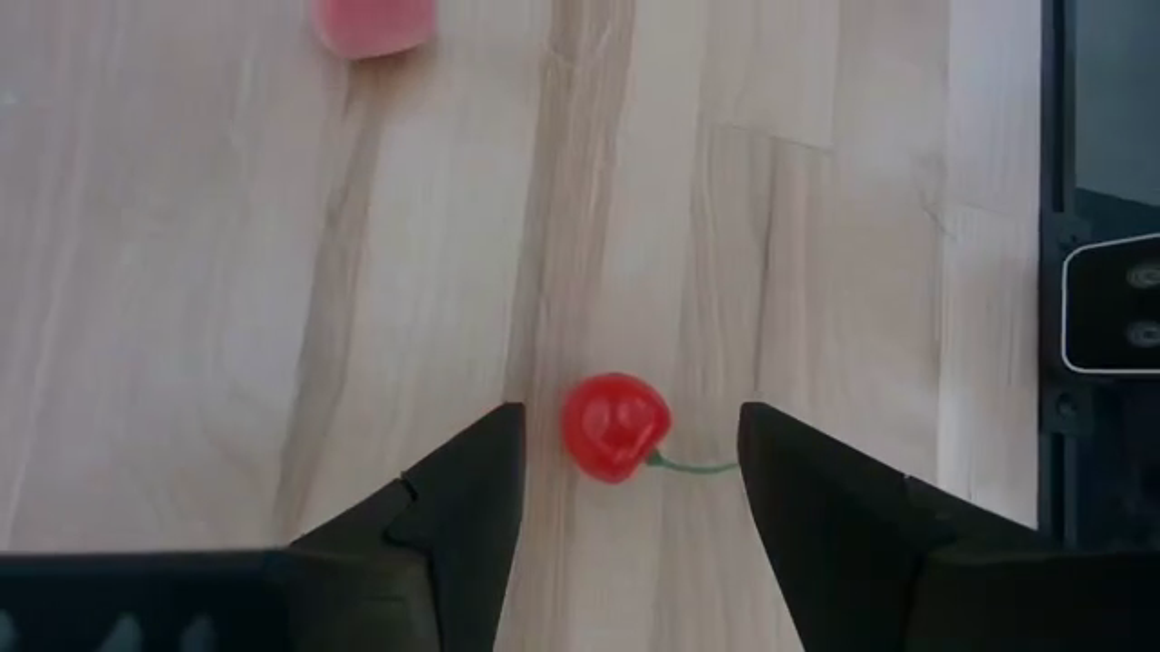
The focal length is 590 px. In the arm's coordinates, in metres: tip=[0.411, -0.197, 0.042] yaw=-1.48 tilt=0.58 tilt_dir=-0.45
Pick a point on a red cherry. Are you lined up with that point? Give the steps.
Red cherry: at (613, 430)
Going straight down, the gripper lands at: (589, 430)
Offset right in the picture ~ 0.005 m
Offset up in the picture ~ 0.000 m
Picture right, in the arm's axes = (cos(yaw), sin(yaw)) = (cos(-1.48), sin(-1.48)) = (0.091, -0.996)
Picture up, in the arm's axes = (-sin(yaw), cos(yaw)) = (0.996, 0.091)
Move = offset right * picture right + offset up * picture up = 0.005 * (0.091, -0.996) + 0.000 * (0.996, 0.091) = (0.000, -0.005) m
Goal = tip + move = (0.411, -0.197) + (0.000, -0.005) = (0.411, -0.202) m
Length of the move = sqrt(0.000**2 + (-0.005)**2) = 0.005 m
Lined up (within 0.02 m)? 0.005 < 0.02, so yes
